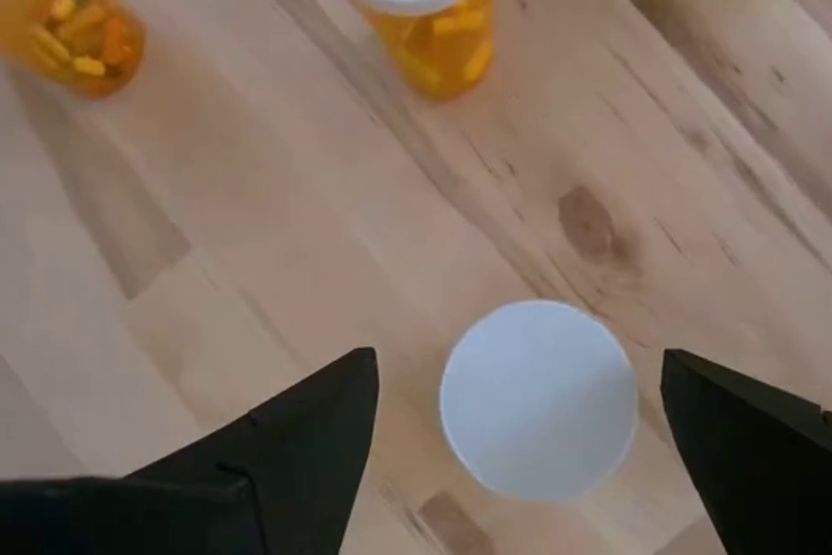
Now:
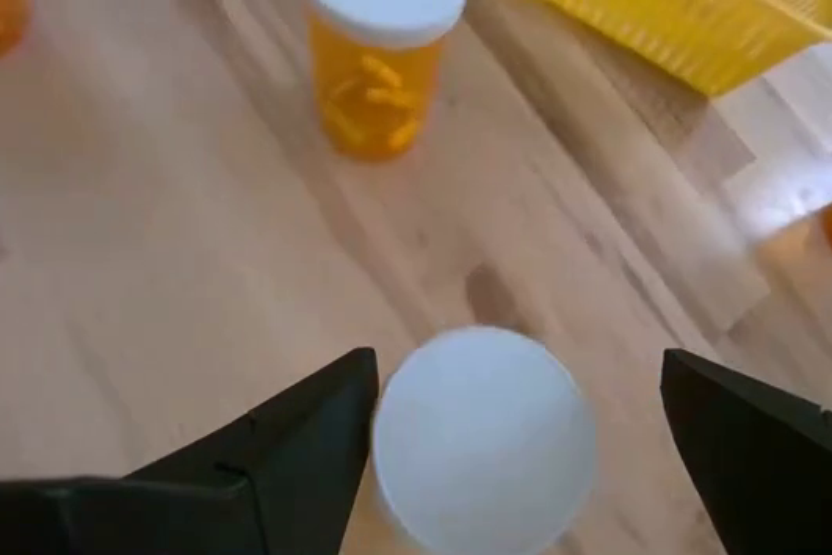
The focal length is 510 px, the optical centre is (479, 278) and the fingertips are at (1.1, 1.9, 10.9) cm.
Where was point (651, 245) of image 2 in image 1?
[766, 129]
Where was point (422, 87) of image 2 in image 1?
out of view
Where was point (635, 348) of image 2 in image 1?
[746, 257]
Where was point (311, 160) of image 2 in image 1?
[395, 110]
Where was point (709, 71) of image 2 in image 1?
out of view
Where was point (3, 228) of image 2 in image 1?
[183, 225]
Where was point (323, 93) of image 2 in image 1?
[393, 39]
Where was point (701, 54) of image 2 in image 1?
out of view
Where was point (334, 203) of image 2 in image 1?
[422, 147]
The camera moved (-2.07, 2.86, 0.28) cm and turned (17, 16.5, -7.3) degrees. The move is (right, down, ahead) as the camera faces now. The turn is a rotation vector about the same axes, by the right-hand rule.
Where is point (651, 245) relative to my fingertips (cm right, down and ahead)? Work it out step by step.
Match in image 1: (766, 129)
Lens distortion: small
Without the rotation = (766, 129) rotated by (-17, -16.5, 7.3) degrees = (595, 316)
Shift in y = 316 - 245 = 71 px
Pixels from centre = 316 - 278 = 38 px
Depth = (focal length * move down - pixels from centre * move ahead) / shift = (510 * 2.86 - 38 * 0.28) / 71 = (1458.6 - 10.64) / 71 = 1447.96 / 71 = 20.4 cm
Right of the camera = (x - centre x) * depth / focal length = (651 - 479) * 20.4 / 510 = 6.9 cm
Down from the camera = (y - centre y) * depth / focal length = (245 - 278) * 20.4 / 510 = -1.3 cm
From the fingertips = (right, down, depth) - fingertips = (6.9, -1.3, 20.4) - (1.1, 1.9, 10.9) = (5.8, -3.2, 9.5) cm
Would the fingertips close on that exact spot? no
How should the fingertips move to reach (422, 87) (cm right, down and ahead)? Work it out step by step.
Match in image 1: out of view, so can't triangulate
Depth by eye ~ 16.3 cm
Right of the camera = (x - centre x) * depth / focal length = (422 - 479) * 16.3 / 510 = -1.8 cm
Down from the camera = (y - centre y) * depth / focal length = (87 - 278) * 16.3 / 510 = -6.1 cm
From the fingertips = (right, down, depth) - fingertips = (-1.8, -6.1, 16.3) - (1.1, 1.9, 10.9) = (-2.9, -8.0, 5.4) cm
Would the fingertips close on that exact spot? no
